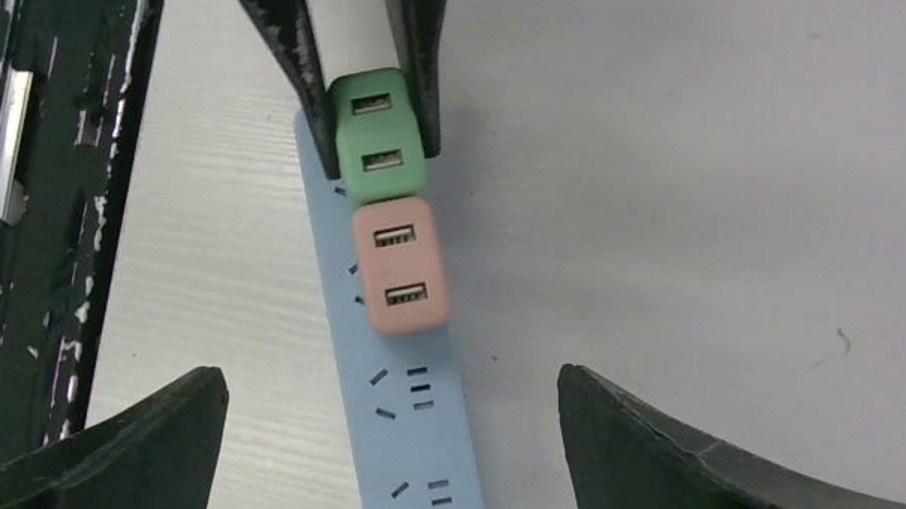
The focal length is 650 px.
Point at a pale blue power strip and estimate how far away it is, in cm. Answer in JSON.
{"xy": [396, 370], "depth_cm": 23.6}
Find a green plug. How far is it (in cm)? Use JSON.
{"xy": [378, 129], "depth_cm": 19.7}
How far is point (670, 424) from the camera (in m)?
0.106
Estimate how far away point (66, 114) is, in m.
0.294
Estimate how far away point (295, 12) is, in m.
0.167
